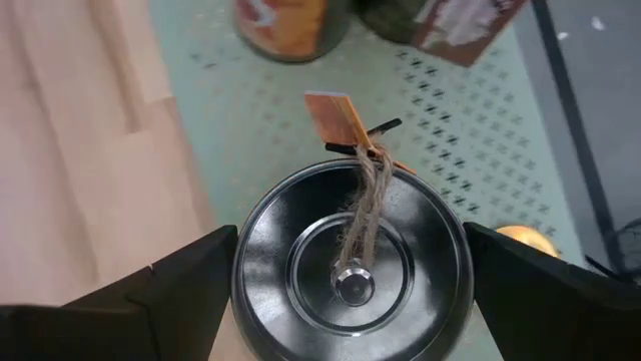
pixel (562, 202) distance from lens: 22.4 centimetres
pixel (392, 181) observed depth: 10.1 centimetres
pixel (309, 126) observed depth: 21.1 centimetres
pixel (618, 295) camera range: 6.3 centimetres
estimated 3D distance, pixel (392, 181) to pixel (429, 89): 14.2 centimetres
